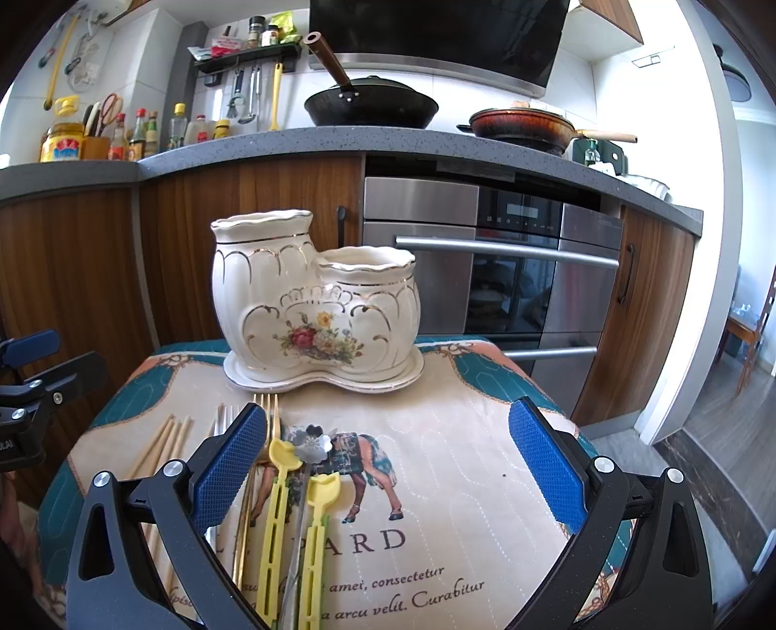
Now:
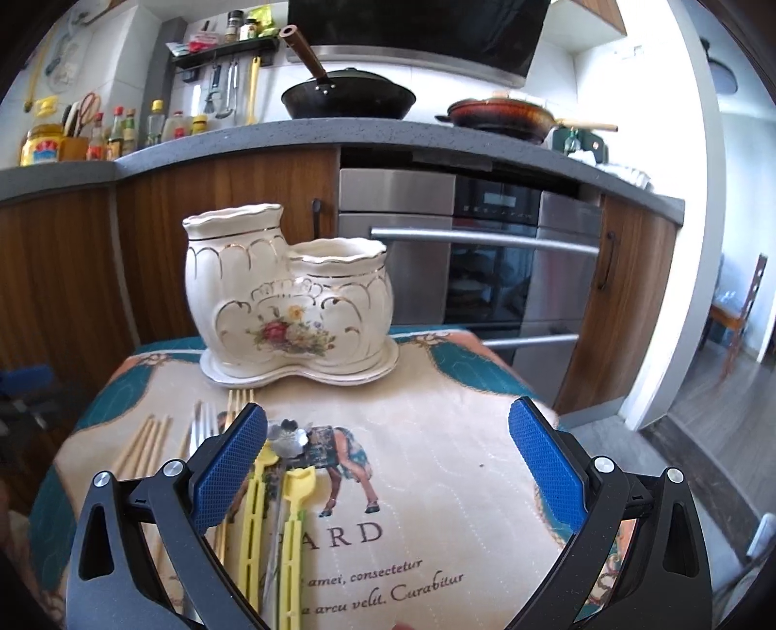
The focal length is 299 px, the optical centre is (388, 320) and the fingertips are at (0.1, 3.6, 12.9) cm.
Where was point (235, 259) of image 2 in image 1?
[264, 263]
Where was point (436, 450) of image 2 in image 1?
[460, 459]
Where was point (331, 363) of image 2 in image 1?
[357, 371]
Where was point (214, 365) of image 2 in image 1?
[237, 368]
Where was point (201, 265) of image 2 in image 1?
[229, 269]
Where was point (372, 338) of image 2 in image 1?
[400, 346]
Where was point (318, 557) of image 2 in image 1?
[340, 563]
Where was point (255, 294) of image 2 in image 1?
[284, 300]
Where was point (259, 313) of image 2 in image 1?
[287, 319]
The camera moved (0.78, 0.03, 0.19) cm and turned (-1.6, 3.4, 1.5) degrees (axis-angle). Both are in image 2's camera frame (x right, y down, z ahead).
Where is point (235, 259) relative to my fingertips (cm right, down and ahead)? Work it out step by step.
Match in image 1: (264, 263)
Lens distortion: too large to triangulate
Depth by eye ≈ 18.5 cm
Right of the camera ≈ -10.6 cm
Down from the camera ≈ -4.2 cm
Offset = (right, down, depth) - fingertips = (-10.6, -4.2, 18.5) - (0.1, 3.6, 12.9) = (-10.7, -7.8, 5.6) cm
Between the fingers? no
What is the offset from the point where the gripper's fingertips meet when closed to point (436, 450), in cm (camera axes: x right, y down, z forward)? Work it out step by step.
Match in image 1: (460, 459)
Lens distortion: too large to triangulate
Depth by eye ≈ 19.2 cm
Right of the camera ≈ 3.3 cm
Down from the camera ≈ 9.1 cm
Offset = (right, down, depth) - fingertips = (3.3, 9.1, 19.2) - (0.1, 3.6, 12.9) = (3.2, 5.5, 6.3) cm
Between the fingers? no
